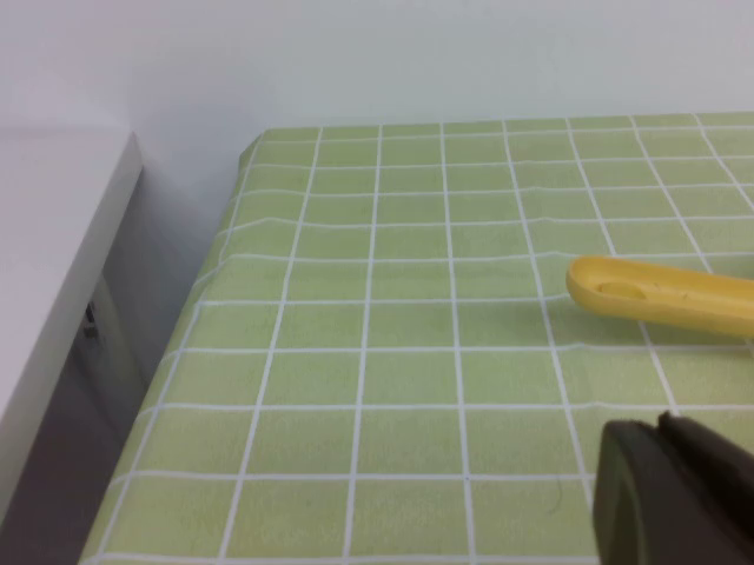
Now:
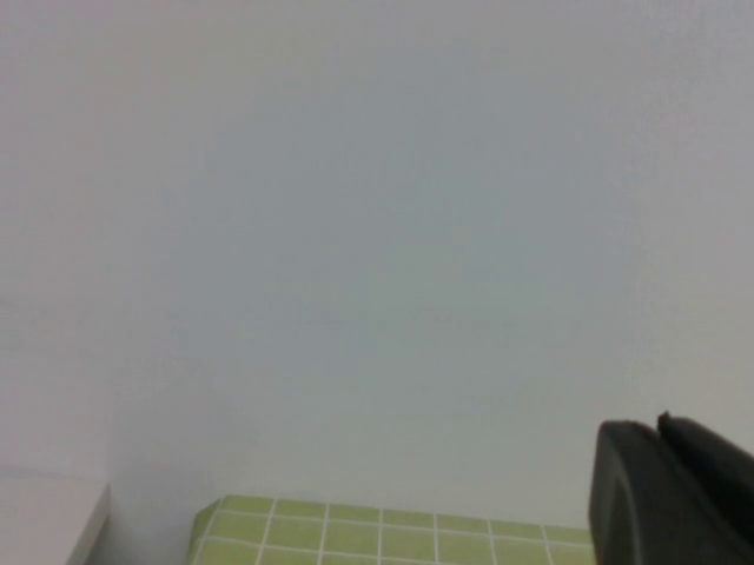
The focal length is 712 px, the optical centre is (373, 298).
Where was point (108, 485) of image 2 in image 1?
[137, 131]
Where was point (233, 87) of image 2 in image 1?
out of view
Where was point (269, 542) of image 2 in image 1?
[320, 164]
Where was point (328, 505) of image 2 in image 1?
[380, 125]
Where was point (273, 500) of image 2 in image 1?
[320, 128]
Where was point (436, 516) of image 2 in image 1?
[504, 121]
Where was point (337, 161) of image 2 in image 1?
out of view
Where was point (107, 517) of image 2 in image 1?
[142, 167]
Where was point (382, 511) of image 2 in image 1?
[442, 124]
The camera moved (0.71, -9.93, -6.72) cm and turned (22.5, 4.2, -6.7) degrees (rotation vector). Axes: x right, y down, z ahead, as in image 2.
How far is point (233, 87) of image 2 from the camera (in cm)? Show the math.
Same point in image 1: out of view, so can't triangulate
Depth by eye ≈ 53.4 cm
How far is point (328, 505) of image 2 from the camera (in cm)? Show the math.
Same point in image 1: (380, 125)
Lens distortion: small
With the camera's turn undone = (380, 125) rotated by (-22.5, -4.2, 6.7) degrees = (331, 407)
Parallax in y = 407 - 505 = -98 px
Pixels from centre = 407 - 298 = 109 px
Depth = (focal length × move down - pixels from centre × move ahead) / parallax = (712 × (-9.93) - 109 × (-6.72)) / (-98) = (-7070.16 - (-732.48)) / (-98) = -6337.68 / (-98) = 64.7 cm
